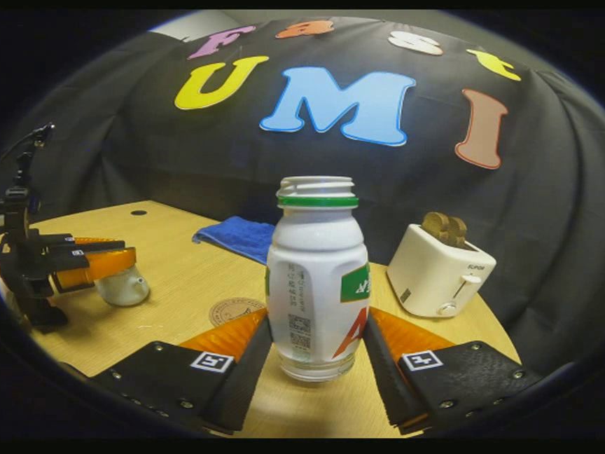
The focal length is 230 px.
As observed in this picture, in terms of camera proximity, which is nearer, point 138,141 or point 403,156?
point 403,156

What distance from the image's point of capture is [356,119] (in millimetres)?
464

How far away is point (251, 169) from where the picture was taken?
57.4 cm

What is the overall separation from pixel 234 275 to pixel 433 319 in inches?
13.12

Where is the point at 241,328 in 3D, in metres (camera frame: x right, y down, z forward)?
(-0.034, 0.061, 0.110)

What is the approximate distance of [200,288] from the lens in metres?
0.288

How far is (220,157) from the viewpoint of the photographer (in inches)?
23.30

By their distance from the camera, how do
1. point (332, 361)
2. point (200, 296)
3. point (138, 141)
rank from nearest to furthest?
point (332, 361), point (200, 296), point (138, 141)

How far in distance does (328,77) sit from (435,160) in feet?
1.095

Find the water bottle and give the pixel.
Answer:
(318,279)

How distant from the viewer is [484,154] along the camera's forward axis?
38.7 centimetres

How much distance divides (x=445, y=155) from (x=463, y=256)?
0.291 metres

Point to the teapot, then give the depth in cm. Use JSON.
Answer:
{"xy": [124, 289], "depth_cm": 19.5}

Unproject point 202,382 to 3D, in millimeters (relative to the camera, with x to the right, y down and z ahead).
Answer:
(-34, 58, 54)

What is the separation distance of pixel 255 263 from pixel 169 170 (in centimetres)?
54.8

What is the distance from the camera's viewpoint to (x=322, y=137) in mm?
501

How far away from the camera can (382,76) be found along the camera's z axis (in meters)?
0.407

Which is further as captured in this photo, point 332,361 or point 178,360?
point 332,361

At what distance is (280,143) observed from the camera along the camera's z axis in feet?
1.756
